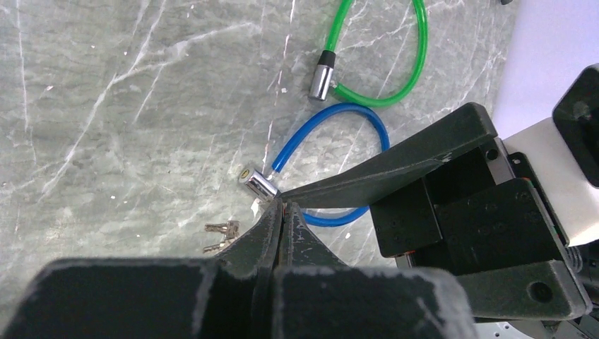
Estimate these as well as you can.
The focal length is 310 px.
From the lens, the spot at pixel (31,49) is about 9 inches away.
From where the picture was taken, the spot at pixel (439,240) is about 7 inches away.
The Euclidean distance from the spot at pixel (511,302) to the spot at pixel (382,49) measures 16 inches.
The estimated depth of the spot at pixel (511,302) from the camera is 5 inches.
